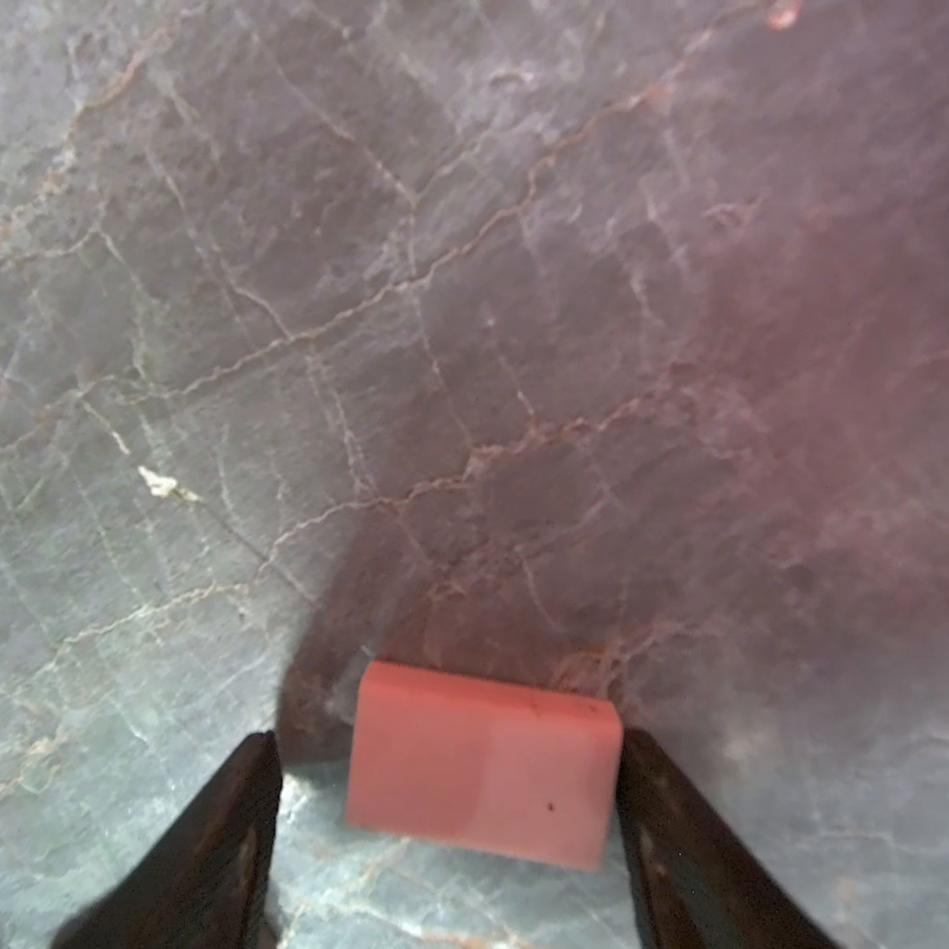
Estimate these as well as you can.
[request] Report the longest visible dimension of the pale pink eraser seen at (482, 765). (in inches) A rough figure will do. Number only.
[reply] 2
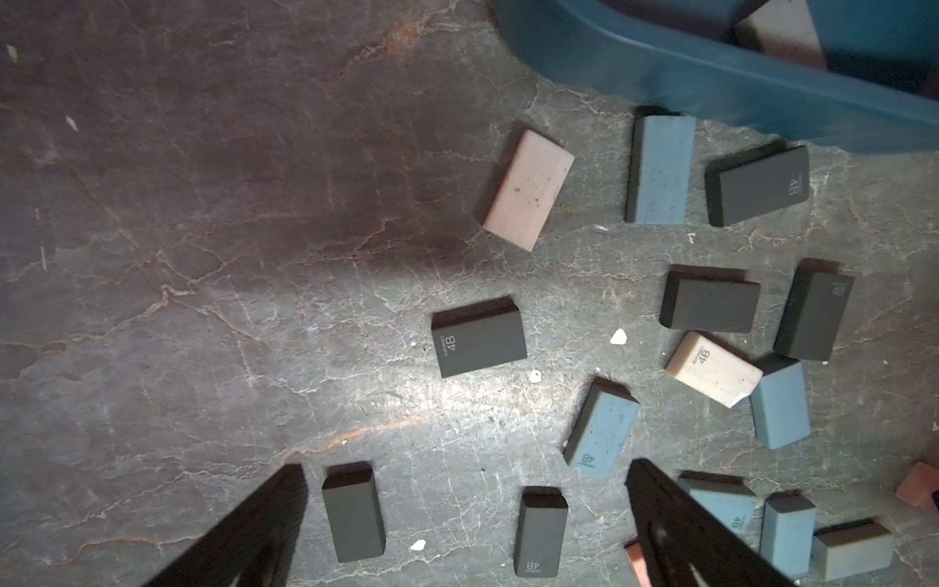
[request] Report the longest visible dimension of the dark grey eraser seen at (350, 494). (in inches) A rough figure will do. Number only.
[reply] 2
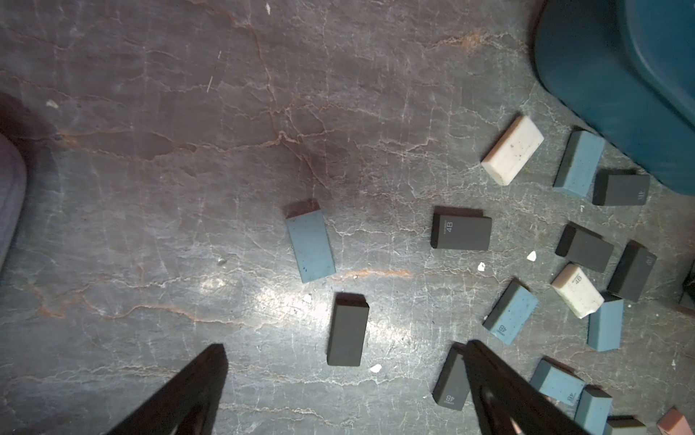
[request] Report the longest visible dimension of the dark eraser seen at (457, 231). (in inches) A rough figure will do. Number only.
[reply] 2
